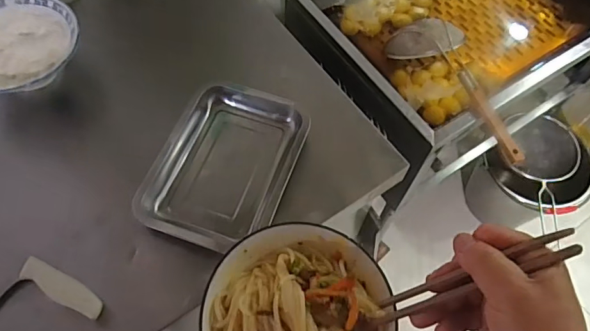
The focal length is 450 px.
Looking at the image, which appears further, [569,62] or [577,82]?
[577,82]

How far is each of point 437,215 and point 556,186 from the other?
385 millimetres

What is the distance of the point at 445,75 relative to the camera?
985 mm

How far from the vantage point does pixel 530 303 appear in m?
0.28

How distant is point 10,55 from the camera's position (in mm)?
717

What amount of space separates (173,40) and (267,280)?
0.69 meters

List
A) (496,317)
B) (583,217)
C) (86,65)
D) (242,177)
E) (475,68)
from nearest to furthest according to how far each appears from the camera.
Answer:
(496,317) → (242,177) → (86,65) → (475,68) → (583,217)

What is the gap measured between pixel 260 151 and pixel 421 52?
52.0cm

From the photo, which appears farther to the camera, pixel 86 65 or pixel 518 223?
pixel 518 223

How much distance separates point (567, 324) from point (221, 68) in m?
0.88

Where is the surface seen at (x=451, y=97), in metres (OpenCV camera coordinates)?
(0.332, -0.145, 0.959)

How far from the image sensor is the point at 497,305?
0.954 feet

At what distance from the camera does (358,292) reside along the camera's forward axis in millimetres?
363

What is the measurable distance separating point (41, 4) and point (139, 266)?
46.4cm

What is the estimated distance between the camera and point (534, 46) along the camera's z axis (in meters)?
1.04

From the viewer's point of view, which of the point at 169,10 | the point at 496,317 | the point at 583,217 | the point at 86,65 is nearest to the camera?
the point at 496,317

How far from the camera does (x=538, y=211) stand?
128.3 cm

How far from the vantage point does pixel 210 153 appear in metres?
0.69

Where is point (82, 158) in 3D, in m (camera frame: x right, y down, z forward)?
(-0.384, -0.012, 0.816)

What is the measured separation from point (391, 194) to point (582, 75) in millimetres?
676

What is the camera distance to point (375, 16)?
105.7 cm

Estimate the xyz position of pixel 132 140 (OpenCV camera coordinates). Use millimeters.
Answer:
(-322, -49, 894)
